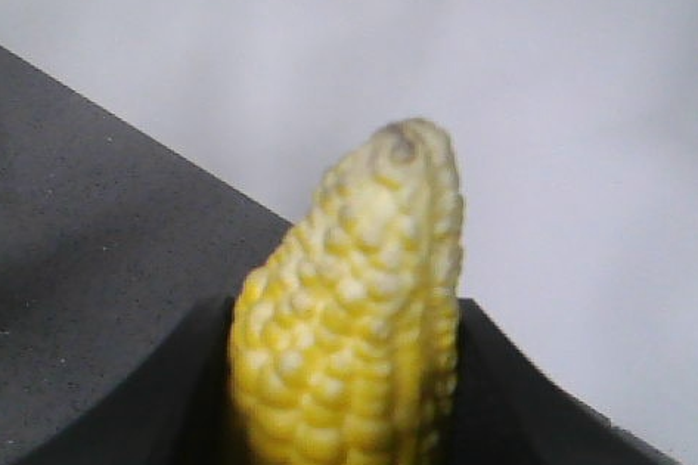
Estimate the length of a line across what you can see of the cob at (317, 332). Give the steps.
True span: about 3.1 cm
Edges: (233, 324), (454, 346)
Apparent span = sqrt((454 - 233)^2 + (346 - 324)^2) = 222 px
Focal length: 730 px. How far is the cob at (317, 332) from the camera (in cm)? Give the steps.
Depth = focal length * true span / apparent span = 730 * 3.1 / 222 = 10.2 cm
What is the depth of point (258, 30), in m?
0.687
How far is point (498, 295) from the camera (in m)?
0.648
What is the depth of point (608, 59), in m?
0.511
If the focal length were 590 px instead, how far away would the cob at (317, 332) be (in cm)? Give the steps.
Depth = focal length * true span / apparent span = 590 * 3.1 / 222 = 8.2 cm
